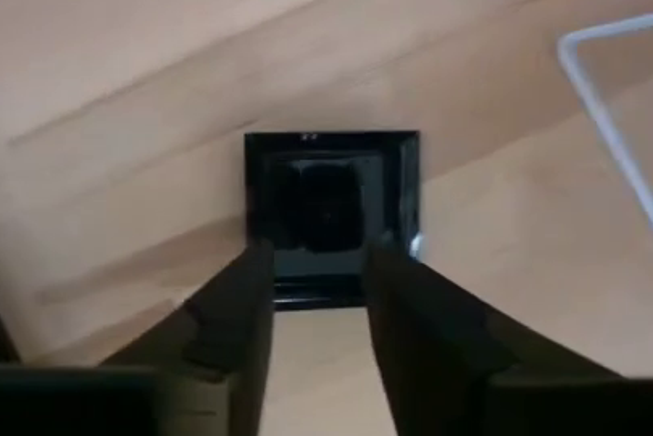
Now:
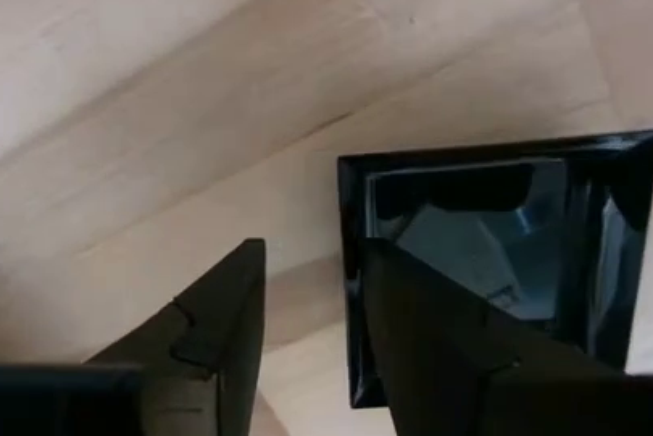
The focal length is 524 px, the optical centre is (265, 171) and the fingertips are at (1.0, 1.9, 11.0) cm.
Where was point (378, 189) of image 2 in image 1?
[267, 162]
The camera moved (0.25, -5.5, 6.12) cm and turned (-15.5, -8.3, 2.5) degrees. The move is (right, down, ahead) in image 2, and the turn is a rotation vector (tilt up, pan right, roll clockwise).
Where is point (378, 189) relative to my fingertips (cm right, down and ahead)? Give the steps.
Match in image 1: (267, 162)
Lens distortion: small
With the camera's turn undone = (267, 162) rotated by (15.5, 8.3, -2.5) degrees = (342, 13)
Parallax in y = 13 - 189 = -176 px
Pixels from centre = 13 - 171 = -158 px
Depth = (focal length × move down - pixels from centre × move ahead) / parallax = (524 × (-5.5) - (-158) × 6.12) / (-176) = (-2882 - (-966.96)) / (-176) = -1915.04 / (-176) = 10.9 cm
Right of the camera = (x - centre x) × depth / focal length = (378 - 265) × 10.9 / 524 = 2.4 cm
Down from the camera = (y - centre y) × depth / focal length = (189 - 171) × 10.9 / 524 = 0.4 cm
From the fingertips = (right, down, depth) - fingertips = (2.4, 0.4, 10.9) - (1.0, 1.9, 11.0) = (1.4, -1.5, -0.1) cm
Would closing now pinch that exact spot? maybe
